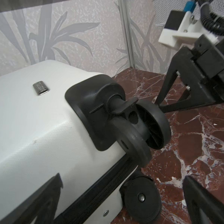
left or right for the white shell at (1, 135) Left, I think.
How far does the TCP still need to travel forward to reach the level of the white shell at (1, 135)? That'd be 3.1 cm.
